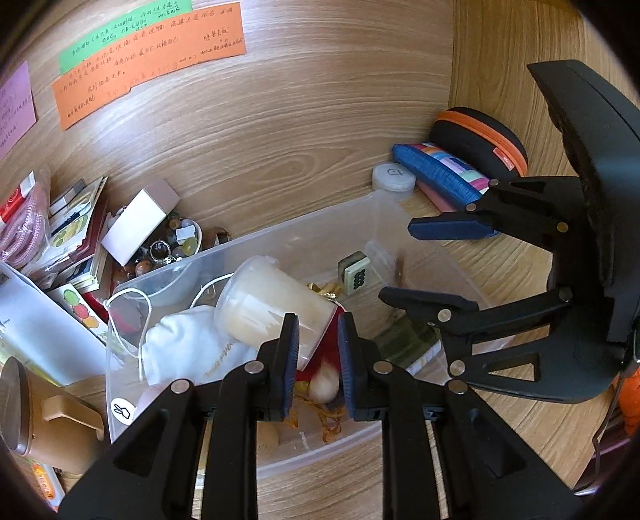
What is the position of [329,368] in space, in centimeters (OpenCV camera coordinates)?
(0.6, 7.5, 15.6)

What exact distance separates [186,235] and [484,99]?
43.9 centimetres

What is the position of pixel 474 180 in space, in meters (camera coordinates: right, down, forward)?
(0.190, -0.096, 0.247)

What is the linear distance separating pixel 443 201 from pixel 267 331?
276 mm

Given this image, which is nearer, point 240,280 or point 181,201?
point 240,280

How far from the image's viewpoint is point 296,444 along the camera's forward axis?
0.142 metres

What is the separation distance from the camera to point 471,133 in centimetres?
24.7

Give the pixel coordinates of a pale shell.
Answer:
(324,386)

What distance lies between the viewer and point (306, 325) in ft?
0.468

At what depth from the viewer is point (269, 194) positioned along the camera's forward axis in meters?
0.298

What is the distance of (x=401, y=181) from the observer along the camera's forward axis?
319 mm

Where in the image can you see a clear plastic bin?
(304,236)

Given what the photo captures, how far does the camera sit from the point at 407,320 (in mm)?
166

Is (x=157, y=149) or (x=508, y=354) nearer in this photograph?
(x=508, y=354)

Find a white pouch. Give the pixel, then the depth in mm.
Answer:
[192, 344], 148 mm

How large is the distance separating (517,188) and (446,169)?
175 mm

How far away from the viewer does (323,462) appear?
13.1 cm

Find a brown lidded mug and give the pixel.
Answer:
(36, 412)

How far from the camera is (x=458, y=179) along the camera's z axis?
255 mm

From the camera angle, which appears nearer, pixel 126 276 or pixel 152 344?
pixel 152 344

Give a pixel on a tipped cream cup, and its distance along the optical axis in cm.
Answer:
(264, 304), 14.4 cm

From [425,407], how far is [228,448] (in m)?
0.060
